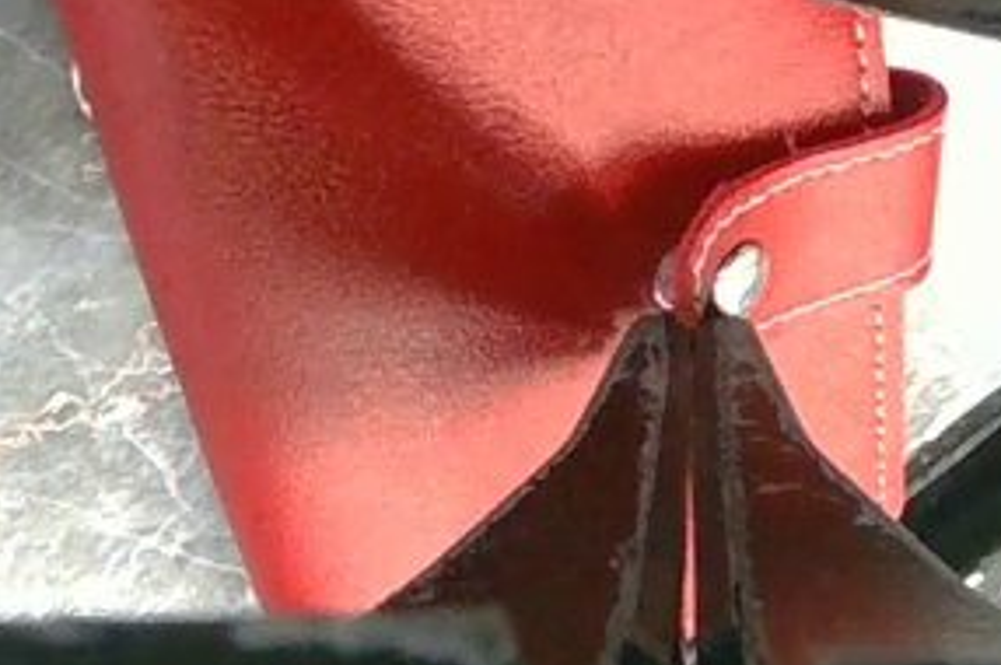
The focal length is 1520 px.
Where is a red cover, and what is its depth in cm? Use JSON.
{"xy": [477, 82], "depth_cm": 13.0}
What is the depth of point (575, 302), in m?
0.148
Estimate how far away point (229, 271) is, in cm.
13.0
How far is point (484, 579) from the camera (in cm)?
8.5
